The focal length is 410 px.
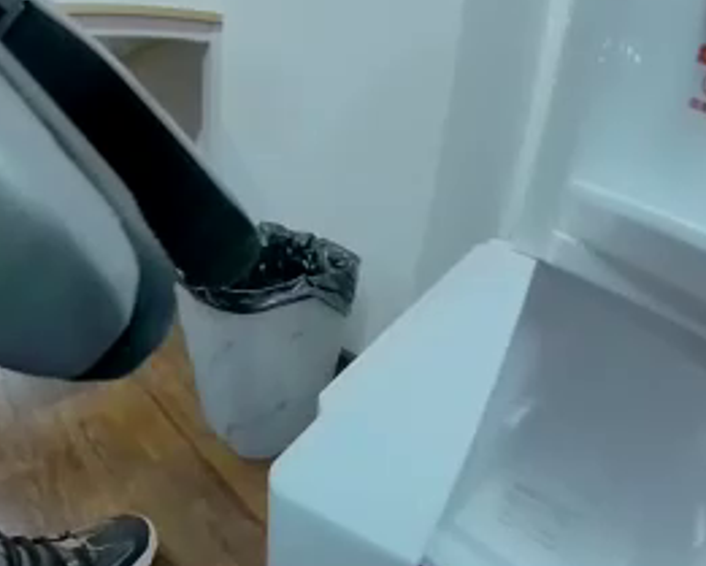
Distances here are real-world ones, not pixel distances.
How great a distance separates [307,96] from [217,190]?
1.996 feet

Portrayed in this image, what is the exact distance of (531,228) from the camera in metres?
0.28

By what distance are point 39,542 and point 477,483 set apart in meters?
0.49

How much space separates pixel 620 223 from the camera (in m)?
0.23

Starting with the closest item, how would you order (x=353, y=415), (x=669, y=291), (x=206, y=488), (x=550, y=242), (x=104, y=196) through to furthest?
(x=104, y=196)
(x=353, y=415)
(x=669, y=291)
(x=550, y=242)
(x=206, y=488)

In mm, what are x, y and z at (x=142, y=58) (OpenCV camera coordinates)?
(-646, -763, 1236)

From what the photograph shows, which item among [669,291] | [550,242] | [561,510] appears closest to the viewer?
[669,291]

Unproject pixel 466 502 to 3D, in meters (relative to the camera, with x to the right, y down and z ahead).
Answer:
(0.141, 0.250, 0.425)

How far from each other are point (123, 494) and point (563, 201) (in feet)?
1.90

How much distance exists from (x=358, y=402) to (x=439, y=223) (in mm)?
454

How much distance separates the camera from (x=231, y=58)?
78.2cm

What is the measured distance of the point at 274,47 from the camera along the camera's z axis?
69.3cm

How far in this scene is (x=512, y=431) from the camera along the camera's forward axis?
0.39m

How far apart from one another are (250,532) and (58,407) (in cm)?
42.6

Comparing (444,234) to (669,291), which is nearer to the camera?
(669,291)

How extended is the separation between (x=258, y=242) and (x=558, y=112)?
0.760ft

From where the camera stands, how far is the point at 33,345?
39mm

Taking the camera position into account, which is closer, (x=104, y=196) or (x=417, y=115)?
(x=104, y=196)

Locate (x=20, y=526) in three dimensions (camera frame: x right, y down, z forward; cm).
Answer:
(-43.6, 28.2, 36.2)

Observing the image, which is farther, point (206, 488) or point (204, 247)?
point (206, 488)

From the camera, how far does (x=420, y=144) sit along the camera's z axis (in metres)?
0.54

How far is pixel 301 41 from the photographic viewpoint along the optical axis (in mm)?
648

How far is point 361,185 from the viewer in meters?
0.62
